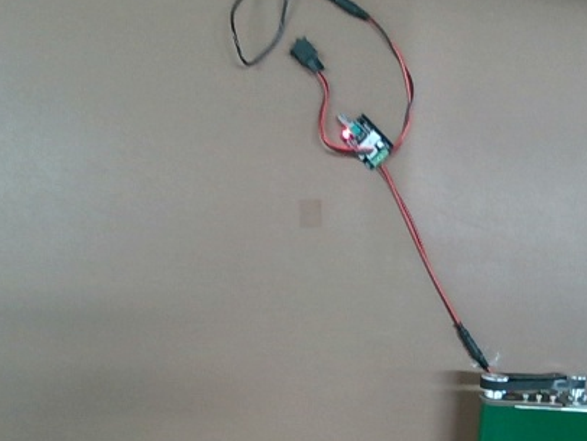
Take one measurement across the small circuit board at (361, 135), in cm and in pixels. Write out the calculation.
Actual size ≈ 6.3 cm
Opposite edges: (343, 116), (383, 159)
Size in the image = √((383 - 343)² + (159 - 116)²) = 59 px
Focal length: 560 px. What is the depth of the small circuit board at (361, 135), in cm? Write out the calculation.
Depth = focal length × actual size / size in the image = 560 × 6.3 / 59 = 59.8 cm
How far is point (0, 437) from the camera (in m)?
0.594
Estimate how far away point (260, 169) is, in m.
0.590
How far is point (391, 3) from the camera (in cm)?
58.4
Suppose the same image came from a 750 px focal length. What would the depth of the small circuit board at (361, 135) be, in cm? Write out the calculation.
Depth = focal length × actual size / size in the image = 750 × 6.3 / 59 = 80.1 cm
